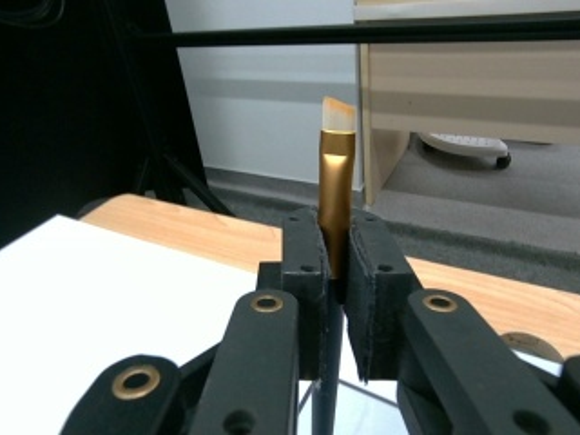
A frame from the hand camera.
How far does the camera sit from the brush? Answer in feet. Roughly 0.3 feet.
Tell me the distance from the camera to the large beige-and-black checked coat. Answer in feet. This image doesn't seem to have a large beige-and-black checked coat in it.
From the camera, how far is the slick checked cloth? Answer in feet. I don't see any slick checked cloth in this image.
